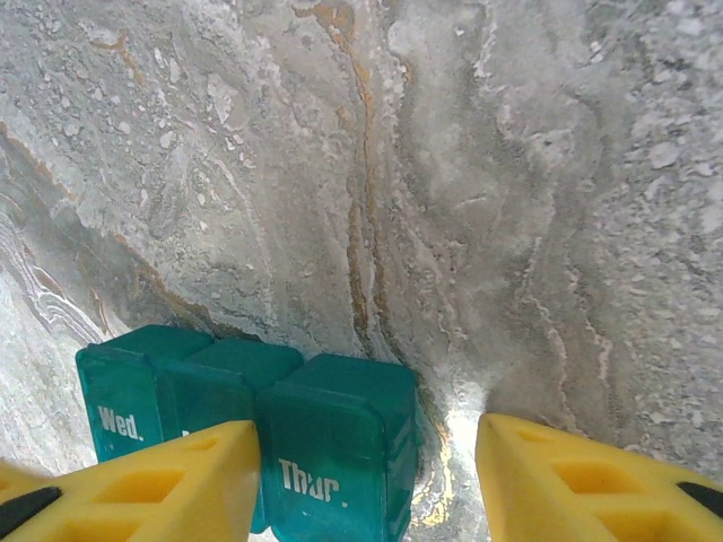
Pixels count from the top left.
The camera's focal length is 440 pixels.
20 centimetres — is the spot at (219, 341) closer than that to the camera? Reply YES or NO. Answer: YES
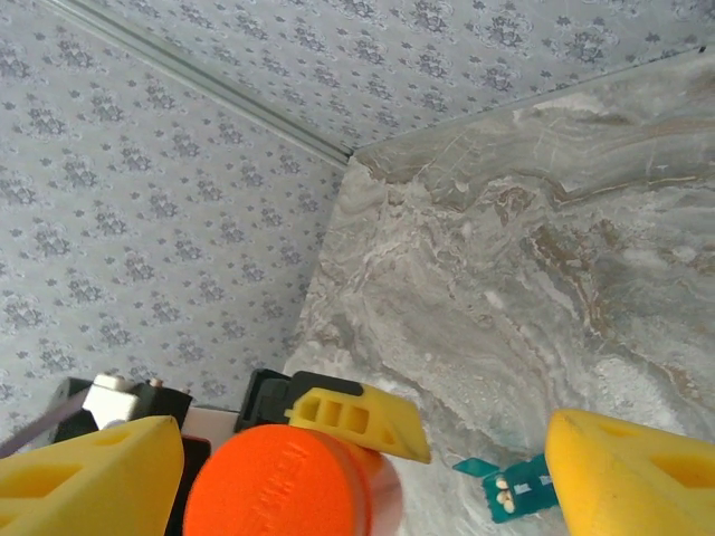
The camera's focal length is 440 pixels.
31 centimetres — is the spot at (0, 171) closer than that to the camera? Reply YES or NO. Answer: NO
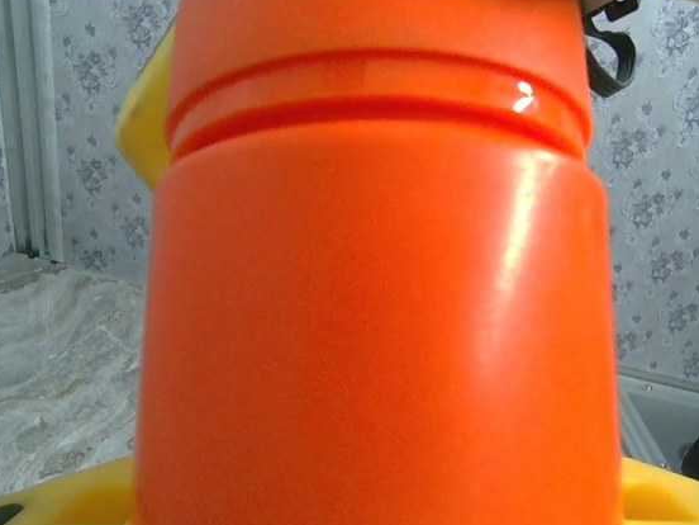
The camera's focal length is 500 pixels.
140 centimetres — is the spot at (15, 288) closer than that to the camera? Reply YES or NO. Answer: YES
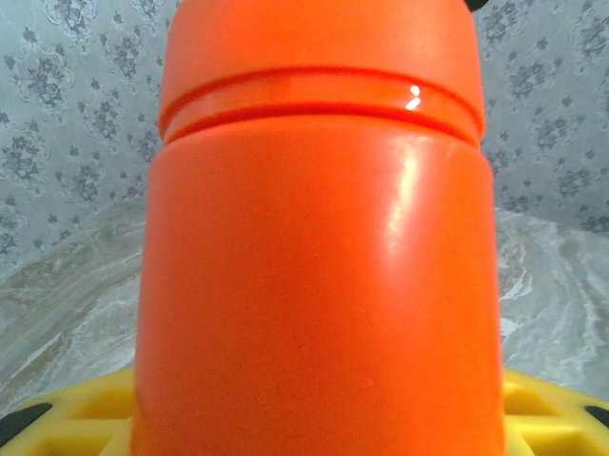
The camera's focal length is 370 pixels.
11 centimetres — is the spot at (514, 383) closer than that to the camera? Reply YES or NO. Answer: YES
